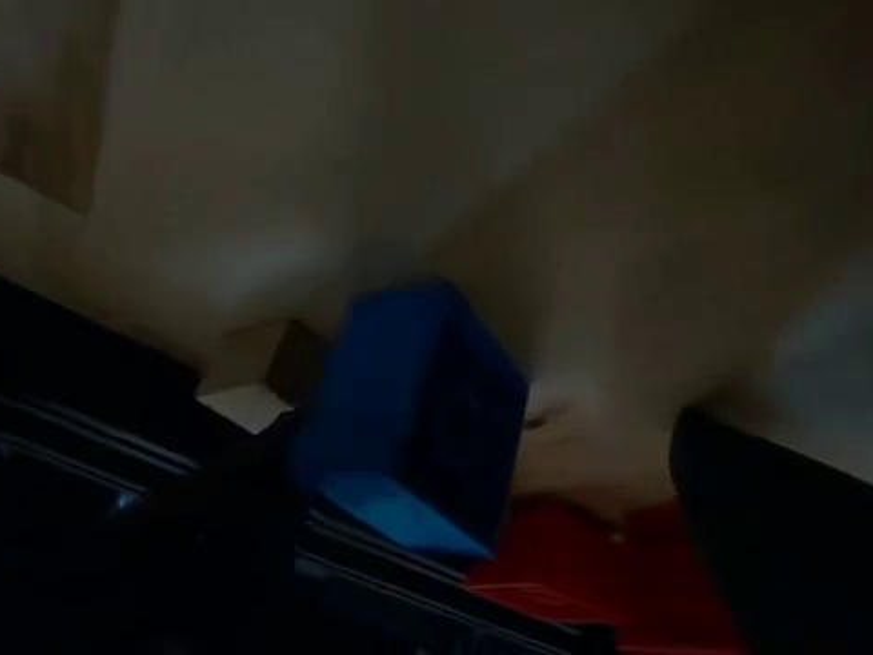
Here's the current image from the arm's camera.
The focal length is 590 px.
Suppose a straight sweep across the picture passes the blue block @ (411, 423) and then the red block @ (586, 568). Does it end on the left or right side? Right
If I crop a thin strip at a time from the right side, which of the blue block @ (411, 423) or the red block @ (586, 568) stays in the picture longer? The blue block
